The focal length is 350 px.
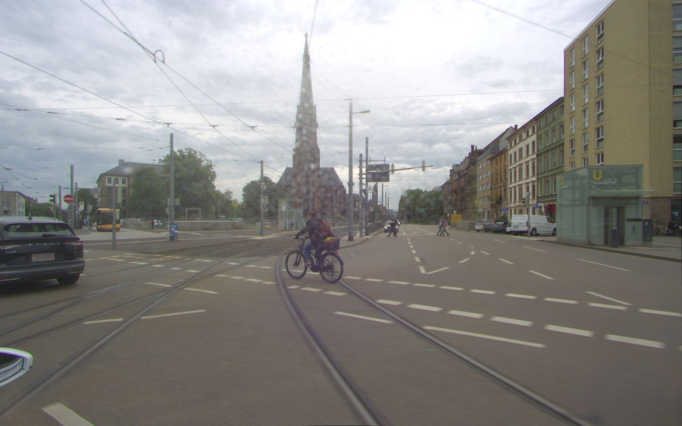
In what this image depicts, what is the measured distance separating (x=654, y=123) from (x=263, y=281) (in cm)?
3718

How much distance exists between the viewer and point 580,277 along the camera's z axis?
9015 mm

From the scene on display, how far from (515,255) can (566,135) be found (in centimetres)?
3950

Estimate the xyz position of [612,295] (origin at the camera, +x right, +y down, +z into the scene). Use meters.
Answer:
(5.24, 1.42, 6.75)

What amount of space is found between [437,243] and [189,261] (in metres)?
14.0

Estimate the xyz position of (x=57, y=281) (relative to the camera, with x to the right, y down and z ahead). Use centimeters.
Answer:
(-702, 148, 861)

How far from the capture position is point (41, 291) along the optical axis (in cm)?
729

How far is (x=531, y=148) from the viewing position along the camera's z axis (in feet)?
186

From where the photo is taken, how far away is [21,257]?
685 centimetres

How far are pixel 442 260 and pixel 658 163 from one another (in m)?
29.8

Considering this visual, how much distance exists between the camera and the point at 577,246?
63.5 feet

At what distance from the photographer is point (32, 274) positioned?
6981mm

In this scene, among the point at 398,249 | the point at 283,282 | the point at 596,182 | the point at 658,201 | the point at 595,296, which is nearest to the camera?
the point at 595,296

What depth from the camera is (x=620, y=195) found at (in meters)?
18.7

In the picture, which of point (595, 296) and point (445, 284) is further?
point (445, 284)

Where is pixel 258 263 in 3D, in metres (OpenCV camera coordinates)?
(-2.88, 1.49, 12.10)

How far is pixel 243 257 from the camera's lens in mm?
14160

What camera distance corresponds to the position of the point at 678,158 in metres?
30.0

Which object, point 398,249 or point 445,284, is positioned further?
point 398,249

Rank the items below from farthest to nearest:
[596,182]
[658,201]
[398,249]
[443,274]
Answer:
[658,201] > [596,182] > [398,249] > [443,274]

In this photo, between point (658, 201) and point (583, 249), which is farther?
point (658, 201)

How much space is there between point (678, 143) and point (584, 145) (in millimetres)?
8807

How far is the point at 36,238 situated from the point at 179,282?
2.91m
